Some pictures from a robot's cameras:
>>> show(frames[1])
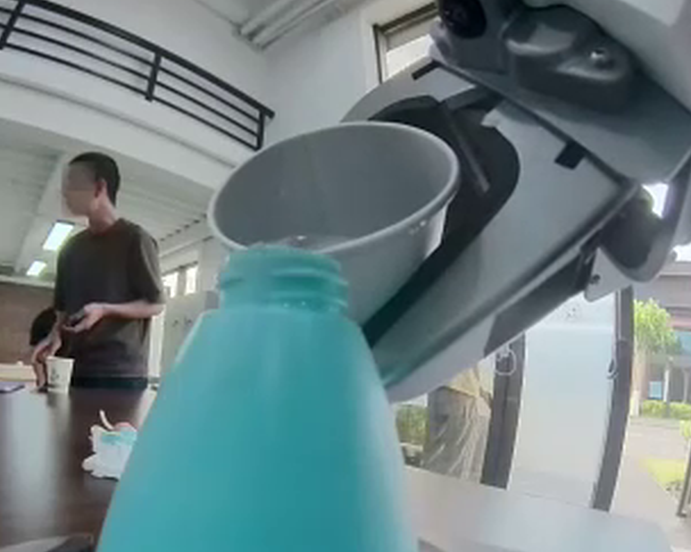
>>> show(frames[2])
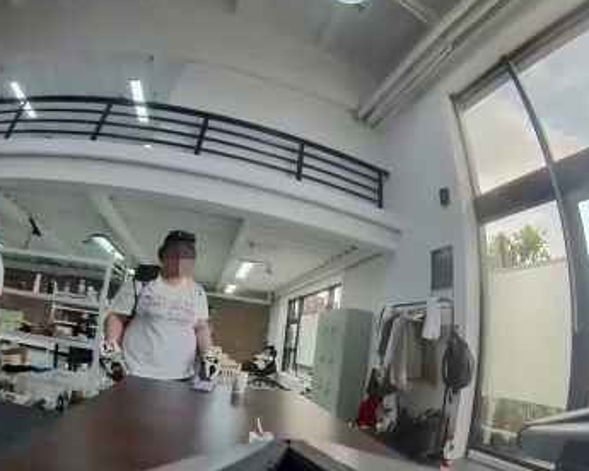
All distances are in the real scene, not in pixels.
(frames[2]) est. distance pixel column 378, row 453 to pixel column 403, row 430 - 2.08 m
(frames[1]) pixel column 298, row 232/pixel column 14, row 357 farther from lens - pixel column 14, row 357
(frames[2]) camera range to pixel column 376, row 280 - 3.49 m
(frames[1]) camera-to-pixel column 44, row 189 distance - 2.61 m
